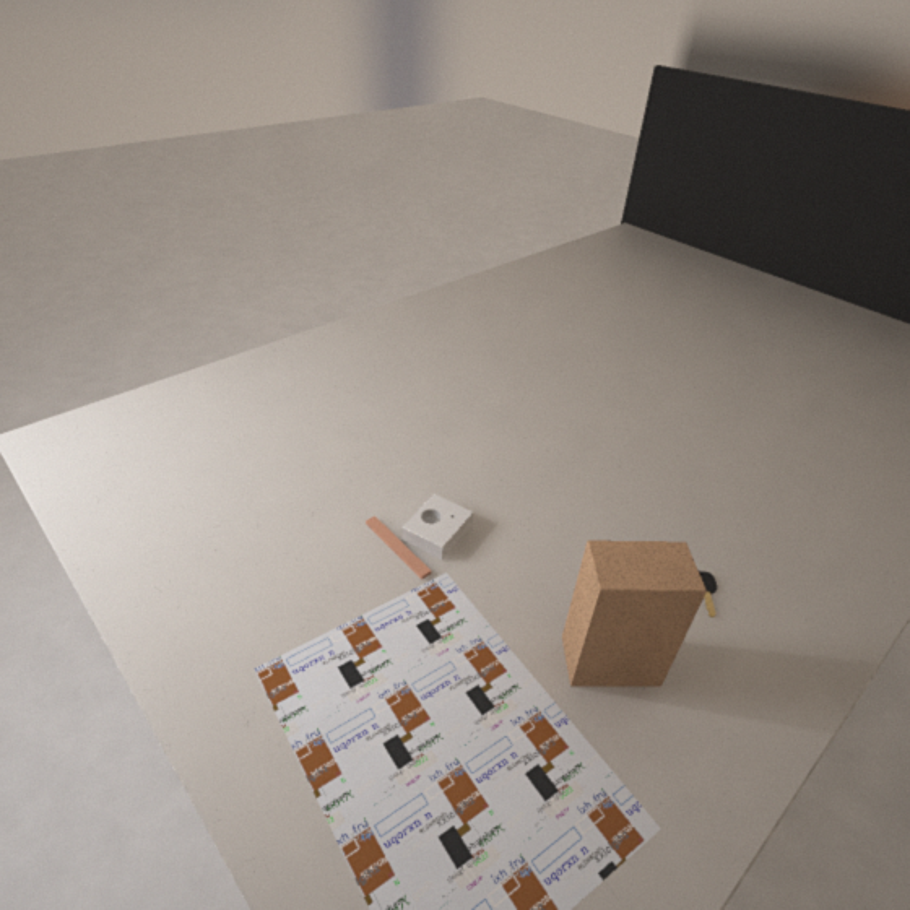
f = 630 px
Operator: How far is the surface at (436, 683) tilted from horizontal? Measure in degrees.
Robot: 0°
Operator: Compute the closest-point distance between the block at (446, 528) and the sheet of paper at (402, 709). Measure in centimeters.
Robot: 2 cm
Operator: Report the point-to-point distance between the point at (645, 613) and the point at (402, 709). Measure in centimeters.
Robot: 22 cm
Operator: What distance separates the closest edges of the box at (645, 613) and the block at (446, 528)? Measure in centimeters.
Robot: 15 cm
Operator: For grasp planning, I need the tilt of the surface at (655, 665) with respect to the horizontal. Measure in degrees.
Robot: 90°
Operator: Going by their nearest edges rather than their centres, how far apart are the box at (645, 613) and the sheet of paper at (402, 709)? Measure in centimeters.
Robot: 2 cm
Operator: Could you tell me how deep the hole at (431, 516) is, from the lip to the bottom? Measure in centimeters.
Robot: 1 cm
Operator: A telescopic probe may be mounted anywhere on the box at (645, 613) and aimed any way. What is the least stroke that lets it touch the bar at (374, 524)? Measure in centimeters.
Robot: 15 cm
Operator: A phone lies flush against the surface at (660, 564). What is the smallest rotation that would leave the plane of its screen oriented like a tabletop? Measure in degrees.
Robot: 0°
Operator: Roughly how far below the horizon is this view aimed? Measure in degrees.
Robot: 40°
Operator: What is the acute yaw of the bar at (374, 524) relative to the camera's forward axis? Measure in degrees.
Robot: 43°
